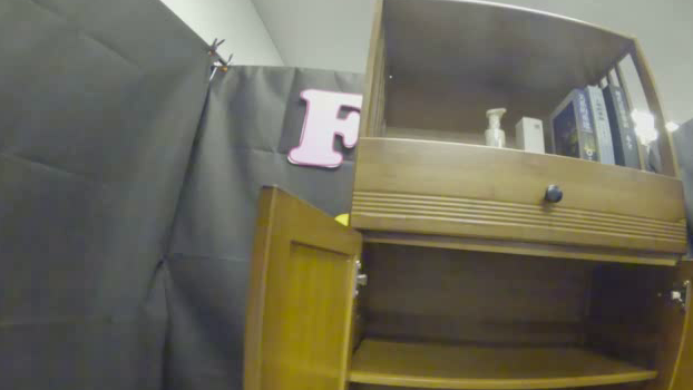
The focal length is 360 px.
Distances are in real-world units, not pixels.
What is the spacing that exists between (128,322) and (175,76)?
878mm

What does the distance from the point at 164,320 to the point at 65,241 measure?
1.408ft

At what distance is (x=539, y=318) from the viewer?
29.70 inches

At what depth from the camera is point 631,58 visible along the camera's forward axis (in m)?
0.60

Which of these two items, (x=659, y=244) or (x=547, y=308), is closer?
(x=659, y=244)

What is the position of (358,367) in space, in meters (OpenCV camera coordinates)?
(0.016, 0.309, 0.504)

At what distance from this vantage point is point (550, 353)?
613 millimetres

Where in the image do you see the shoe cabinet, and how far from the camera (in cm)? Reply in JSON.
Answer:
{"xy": [515, 211], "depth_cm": 48.4}

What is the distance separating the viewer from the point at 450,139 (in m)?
0.89

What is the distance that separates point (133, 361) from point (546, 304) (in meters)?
1.13

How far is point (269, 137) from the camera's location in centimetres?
118.1

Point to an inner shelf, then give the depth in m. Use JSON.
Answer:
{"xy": [497, 364], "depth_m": 0.534}

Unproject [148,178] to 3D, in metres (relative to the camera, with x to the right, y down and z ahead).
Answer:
(-0.575, -0.074, 0.929)

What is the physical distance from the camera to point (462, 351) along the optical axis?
0.65 meters

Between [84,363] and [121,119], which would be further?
[121,119]

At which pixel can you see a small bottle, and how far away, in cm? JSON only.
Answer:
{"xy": [494, 128], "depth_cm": 75.5}

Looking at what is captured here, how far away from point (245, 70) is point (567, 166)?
1196mm

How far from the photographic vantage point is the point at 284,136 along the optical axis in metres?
1.20

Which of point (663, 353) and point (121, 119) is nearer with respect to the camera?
point (663, 353)

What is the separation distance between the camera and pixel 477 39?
76.1cm
